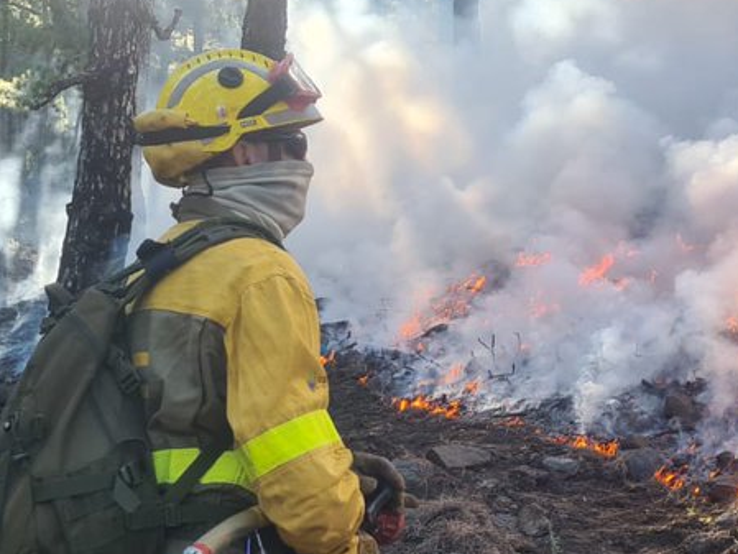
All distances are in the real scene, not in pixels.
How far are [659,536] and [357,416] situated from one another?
4.34m

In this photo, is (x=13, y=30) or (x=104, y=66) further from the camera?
(x=13, y=30)

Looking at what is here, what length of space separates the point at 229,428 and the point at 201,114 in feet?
2.59

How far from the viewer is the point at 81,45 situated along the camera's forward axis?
18956 millimetres

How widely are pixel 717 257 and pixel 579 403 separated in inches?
93.5

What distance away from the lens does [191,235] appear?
2681 mm

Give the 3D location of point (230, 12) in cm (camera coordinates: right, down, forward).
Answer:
(-459, -880, 3854)

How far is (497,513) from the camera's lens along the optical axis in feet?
24.6

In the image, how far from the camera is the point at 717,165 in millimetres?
12649

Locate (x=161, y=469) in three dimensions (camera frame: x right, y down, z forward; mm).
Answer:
(-455, 423, 2536)

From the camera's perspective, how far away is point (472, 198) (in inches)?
590

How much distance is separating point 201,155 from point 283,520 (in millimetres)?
952

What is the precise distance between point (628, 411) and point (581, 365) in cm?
95

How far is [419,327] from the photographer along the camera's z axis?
12.7 m

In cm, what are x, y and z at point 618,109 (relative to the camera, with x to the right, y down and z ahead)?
(327, -219, 1511)

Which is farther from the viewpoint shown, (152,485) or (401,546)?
(401,546)

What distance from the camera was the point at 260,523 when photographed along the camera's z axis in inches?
99.4

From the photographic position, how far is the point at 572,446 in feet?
30.0

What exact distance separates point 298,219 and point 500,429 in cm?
714

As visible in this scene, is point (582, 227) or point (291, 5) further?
point (291, 5)

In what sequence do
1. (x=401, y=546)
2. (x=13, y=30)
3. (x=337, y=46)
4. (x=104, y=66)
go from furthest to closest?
(x=13, y=30)
(x=337, y=46)
(x=104, y=66)
(x=401, y=546)

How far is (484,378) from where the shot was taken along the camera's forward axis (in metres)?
11.0

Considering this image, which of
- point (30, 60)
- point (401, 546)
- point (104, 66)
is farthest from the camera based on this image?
point (30, 60)
